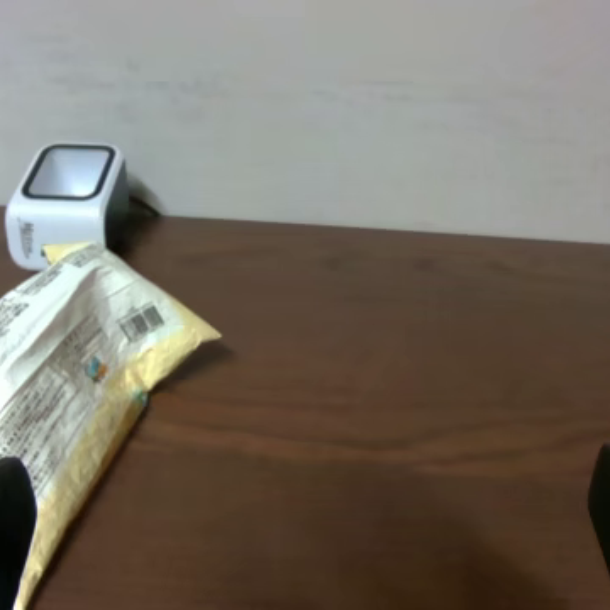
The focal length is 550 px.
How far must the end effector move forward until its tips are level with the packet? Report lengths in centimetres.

~15.8 cm

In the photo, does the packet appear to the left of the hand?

yes

